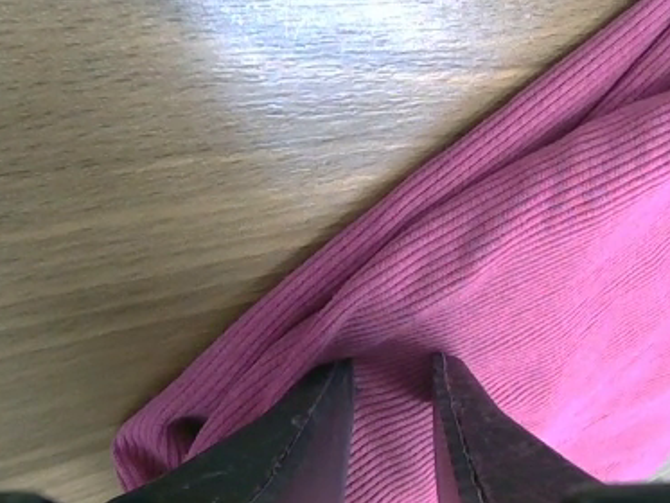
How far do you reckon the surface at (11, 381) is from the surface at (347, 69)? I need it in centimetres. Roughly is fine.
The Euclidean distance from the surface at (11, 381) to the surface at (347, 69) measures 7 cm.
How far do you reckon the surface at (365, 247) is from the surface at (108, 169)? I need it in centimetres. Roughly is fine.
The Euclidean distance from the surface at (365, 247) to the surface at (108, 169) measures 5 cm.
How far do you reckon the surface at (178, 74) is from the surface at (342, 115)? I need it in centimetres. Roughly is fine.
The Euclidean distance from the surface at (178, 74) to the surface at (342, 115) measures 3 cm.
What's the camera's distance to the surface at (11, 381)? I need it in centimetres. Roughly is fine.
From the viewpoint of this photo, the surface at (11, 381) is 12 cm away.
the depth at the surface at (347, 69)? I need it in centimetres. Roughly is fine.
The surface at (347, 69) has a depth from the camera of 11 cm.
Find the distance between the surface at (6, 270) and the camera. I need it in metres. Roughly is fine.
The surface at (6, 270) sits 0.11 m from the camera.
